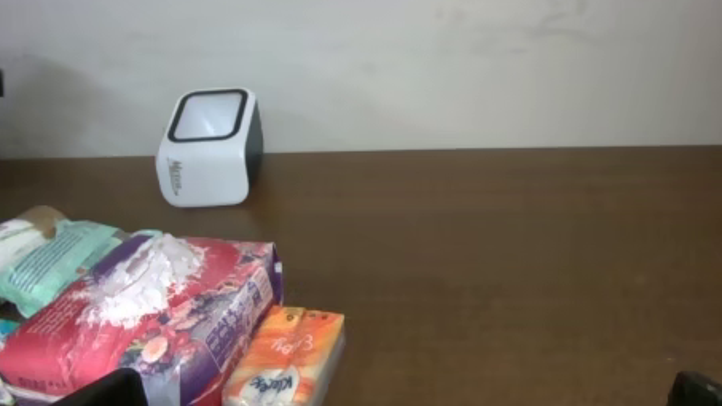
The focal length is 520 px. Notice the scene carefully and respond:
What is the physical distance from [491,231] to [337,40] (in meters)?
0.284

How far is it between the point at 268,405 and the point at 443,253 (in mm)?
202

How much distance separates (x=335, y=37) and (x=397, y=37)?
70 mm

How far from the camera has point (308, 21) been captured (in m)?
0.580

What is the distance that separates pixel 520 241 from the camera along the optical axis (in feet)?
1.428

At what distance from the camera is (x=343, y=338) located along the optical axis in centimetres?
33.4

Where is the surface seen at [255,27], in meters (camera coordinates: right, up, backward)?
(-0.117, 0.197, -0.592)

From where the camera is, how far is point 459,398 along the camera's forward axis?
297 millimetres

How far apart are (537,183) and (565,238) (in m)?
0.104

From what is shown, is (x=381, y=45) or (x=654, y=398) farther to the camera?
(x=381, y=45)

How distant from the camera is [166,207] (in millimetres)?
552

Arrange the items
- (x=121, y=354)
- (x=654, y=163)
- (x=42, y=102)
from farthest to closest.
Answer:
1. (x=42, y=102)
2. (x=654, y=163)
3. (x=121, y=354)

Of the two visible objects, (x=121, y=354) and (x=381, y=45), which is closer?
(x=121, y=354)

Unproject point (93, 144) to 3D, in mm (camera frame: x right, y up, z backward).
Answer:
(-344, 76, -695)

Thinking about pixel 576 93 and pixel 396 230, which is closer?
pixel 396 230

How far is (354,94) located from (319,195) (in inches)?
5.57

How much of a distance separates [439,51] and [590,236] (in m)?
0.267

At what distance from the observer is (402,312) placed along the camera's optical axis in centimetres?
37.0

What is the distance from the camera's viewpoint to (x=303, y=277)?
420mm

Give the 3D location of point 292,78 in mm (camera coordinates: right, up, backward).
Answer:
(-79, 145, -615)

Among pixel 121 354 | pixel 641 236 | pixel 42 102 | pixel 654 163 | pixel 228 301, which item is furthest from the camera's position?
pixel 42 102

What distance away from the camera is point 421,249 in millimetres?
439

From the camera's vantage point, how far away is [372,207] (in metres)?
0.513
